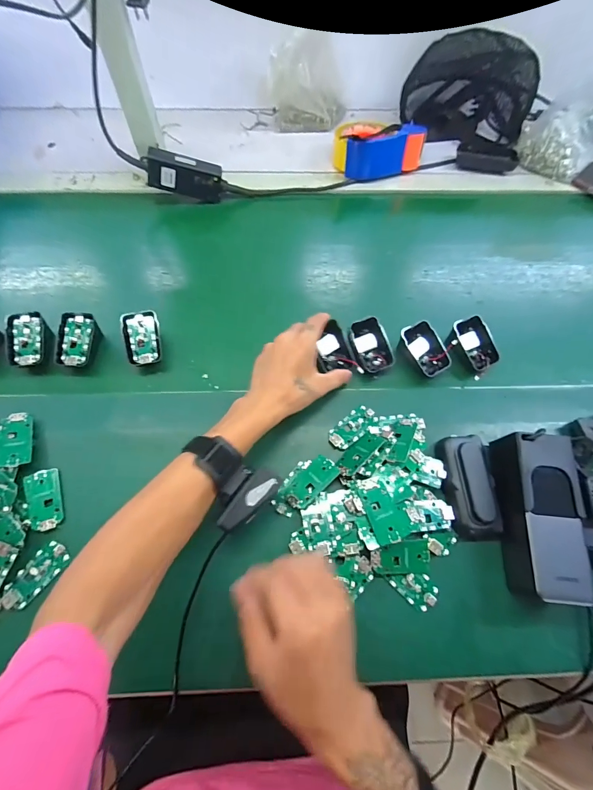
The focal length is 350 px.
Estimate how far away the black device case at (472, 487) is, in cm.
38.5
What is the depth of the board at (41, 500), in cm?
37.3
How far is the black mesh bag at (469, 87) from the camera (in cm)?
67.8
